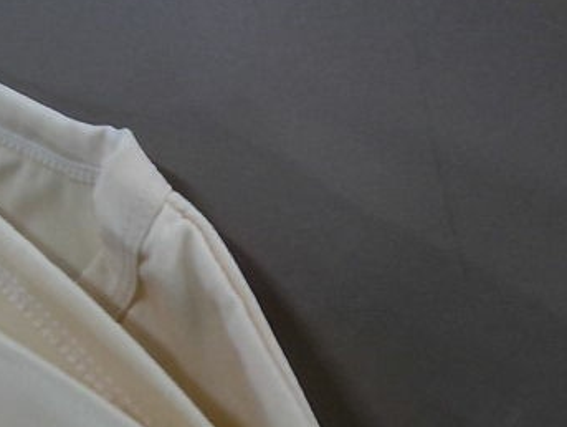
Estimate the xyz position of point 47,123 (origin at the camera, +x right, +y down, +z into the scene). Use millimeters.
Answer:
(-67, -26, 219)

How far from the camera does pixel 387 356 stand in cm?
19.6

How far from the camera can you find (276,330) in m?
0.205

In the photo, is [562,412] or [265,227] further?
[265,227]

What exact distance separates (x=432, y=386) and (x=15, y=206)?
0.414 ft

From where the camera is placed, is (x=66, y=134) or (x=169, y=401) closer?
(x=169, y=401)

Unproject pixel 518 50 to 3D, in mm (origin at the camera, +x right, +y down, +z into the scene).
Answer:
(59, -41, 192)

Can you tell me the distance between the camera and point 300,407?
175 mm

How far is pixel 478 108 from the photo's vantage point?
19.4 cm

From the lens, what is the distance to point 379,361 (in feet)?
0.645

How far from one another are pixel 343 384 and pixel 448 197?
0.056m

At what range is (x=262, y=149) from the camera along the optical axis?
20.9cm

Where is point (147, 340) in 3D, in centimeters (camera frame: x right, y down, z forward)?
(-3.6, 3.4, 20.1)

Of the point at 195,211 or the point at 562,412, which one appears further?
the point at 195,211

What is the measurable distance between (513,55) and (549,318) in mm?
66

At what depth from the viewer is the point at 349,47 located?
0.670 ft

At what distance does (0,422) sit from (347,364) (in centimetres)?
8.6

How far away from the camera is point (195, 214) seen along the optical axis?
20.7 cm

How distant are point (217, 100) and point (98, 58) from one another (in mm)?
40

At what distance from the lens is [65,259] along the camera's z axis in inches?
8.38

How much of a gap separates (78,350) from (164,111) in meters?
0.072
